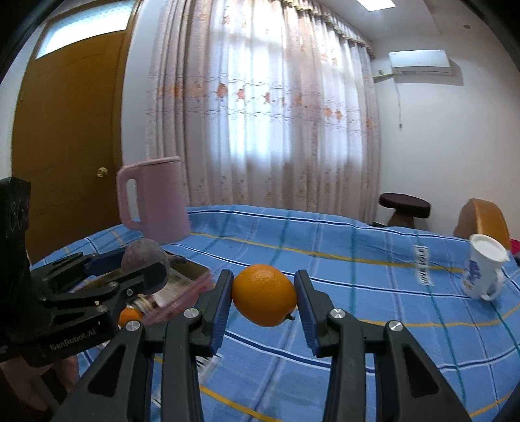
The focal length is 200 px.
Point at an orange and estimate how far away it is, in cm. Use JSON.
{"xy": [263, 294], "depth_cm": 10.1}
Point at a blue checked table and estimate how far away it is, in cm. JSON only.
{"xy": [357, 260], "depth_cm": 35.6}
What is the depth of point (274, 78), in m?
1.159
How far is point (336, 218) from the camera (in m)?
0.429
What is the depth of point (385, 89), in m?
1.726
